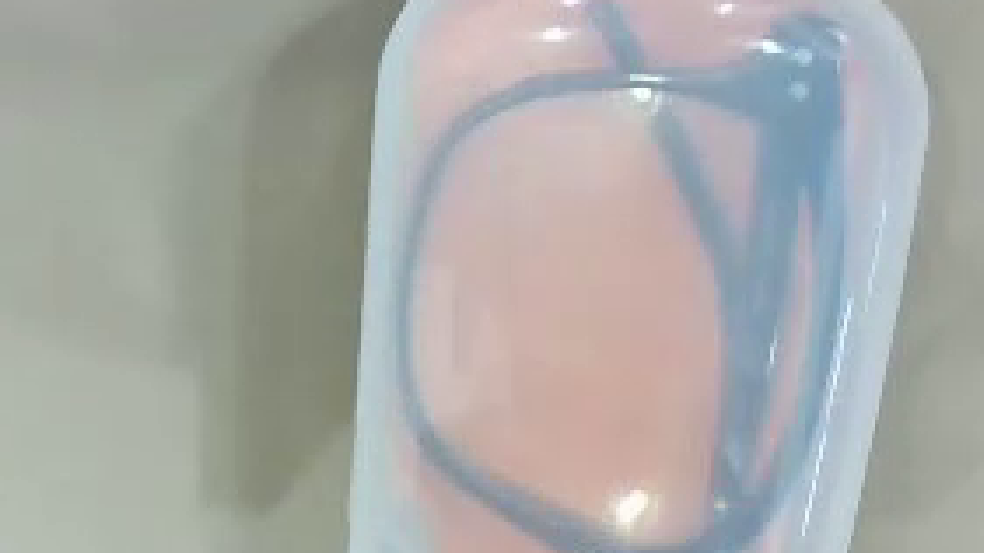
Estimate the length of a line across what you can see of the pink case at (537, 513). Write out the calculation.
True span ≈ 7.0 cm
Edges: (347, 500), (853, 535)
Apparent span = √((853 − 347)² + (535 − 500)²) = 507 px
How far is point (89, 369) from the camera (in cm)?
16.5
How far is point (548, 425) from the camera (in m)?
0.16
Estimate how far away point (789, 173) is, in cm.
15.2
